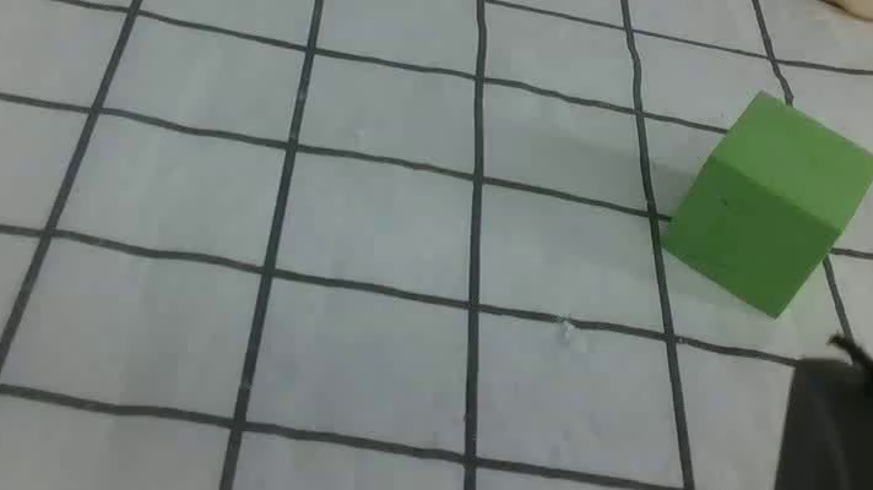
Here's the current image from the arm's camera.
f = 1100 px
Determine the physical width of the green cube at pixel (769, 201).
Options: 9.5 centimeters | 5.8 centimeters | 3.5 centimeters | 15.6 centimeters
3.5 centimeters

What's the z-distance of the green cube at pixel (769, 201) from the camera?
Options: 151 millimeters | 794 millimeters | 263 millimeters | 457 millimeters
263 millimeters

